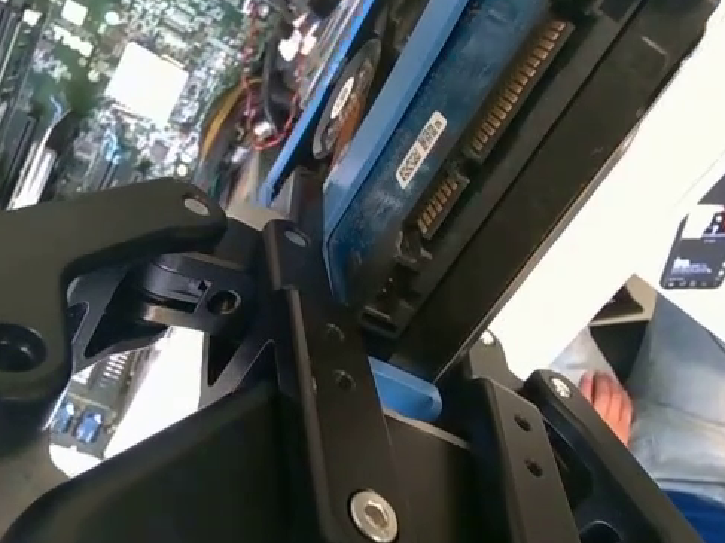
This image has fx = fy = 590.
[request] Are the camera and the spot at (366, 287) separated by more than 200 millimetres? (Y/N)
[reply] N
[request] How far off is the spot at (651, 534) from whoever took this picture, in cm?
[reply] In this image, the depth of the spot at (651, 534) is roughly 9.4 centimetres.
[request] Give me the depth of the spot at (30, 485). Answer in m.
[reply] From where the picture was taken, the spot at (30, 485) is about 0.064 metres away.
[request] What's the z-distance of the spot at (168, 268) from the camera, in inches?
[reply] The estimated depth of the spot at (168, 268) from the camera is 3.9 inches.
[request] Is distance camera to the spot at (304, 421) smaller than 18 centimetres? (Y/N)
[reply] Y
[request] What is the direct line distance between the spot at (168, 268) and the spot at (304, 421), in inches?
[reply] Measured point to point, the spot at (168, 268) and the spot at (304, 421) are 1.6 inches apart.
